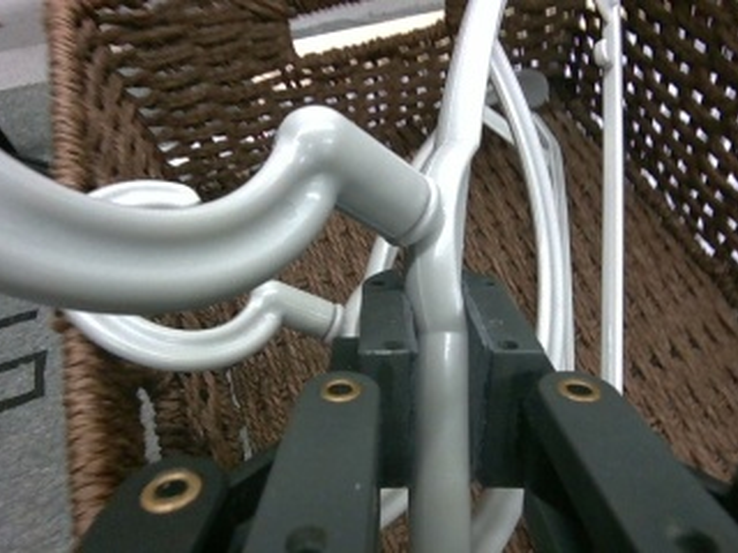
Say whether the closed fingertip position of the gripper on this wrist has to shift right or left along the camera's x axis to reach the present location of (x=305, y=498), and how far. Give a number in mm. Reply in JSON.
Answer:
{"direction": "left", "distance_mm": 21}

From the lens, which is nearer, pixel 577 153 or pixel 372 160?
pixel 372 160

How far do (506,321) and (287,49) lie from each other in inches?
8.04

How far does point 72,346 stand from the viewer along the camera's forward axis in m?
0.122

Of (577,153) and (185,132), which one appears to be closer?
(185,132)

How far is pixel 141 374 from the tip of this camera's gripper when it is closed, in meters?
0.088

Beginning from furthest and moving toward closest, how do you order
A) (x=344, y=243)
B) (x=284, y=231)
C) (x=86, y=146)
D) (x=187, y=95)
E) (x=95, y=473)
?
(x=344, y=243)
(x=187, y=95)
(x=86, y=146)
(x=95, y=473)
(x=284, y=231)

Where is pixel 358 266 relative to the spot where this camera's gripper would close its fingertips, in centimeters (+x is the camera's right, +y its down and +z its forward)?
(-1.9, -1.3, 15.0)

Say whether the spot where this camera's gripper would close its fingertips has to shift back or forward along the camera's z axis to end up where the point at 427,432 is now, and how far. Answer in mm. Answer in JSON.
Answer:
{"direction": "back", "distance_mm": 32}

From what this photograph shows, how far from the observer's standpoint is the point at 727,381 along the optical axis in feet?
0.727

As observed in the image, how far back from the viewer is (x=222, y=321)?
239 mm

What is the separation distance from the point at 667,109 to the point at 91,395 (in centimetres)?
27.8

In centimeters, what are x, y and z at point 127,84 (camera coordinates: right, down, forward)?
(-10.8, -8.7, 22.7)

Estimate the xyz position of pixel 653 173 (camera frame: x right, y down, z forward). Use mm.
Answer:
(158, -57, 271)

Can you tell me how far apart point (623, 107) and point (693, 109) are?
0.044m

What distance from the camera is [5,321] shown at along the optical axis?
1.063 metres

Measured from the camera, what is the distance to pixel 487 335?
0.271 feet

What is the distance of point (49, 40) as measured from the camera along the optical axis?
184mm

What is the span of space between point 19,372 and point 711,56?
1.181 metres

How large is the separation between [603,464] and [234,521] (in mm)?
45

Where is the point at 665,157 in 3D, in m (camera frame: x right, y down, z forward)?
(0.158, -0.063, 0.259)

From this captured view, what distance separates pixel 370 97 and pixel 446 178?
200 millimetres

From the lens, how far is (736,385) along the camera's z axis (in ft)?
0.724

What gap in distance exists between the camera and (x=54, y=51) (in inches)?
7.05

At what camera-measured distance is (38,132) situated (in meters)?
1.334

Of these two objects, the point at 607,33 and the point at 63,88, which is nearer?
the point at 63,88

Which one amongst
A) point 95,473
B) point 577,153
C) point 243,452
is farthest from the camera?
point 577,153
